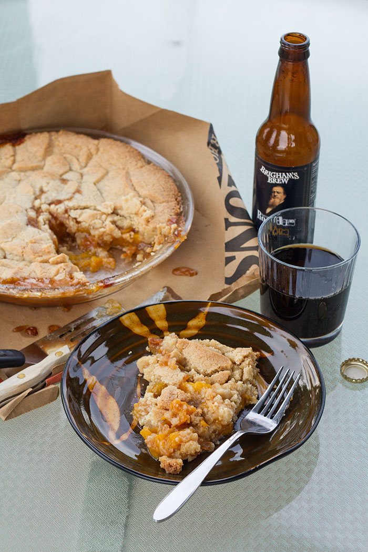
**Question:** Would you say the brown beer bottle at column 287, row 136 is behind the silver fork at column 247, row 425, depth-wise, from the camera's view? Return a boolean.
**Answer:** True

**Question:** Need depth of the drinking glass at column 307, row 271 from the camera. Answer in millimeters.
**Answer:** 765 millimeters

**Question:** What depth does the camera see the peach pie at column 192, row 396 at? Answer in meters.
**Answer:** 0.724 meters

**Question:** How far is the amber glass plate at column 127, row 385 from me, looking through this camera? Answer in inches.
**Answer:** 30.1 inches

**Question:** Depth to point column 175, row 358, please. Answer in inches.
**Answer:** 29.9 inches

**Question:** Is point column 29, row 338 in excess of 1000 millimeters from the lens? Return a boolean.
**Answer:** False

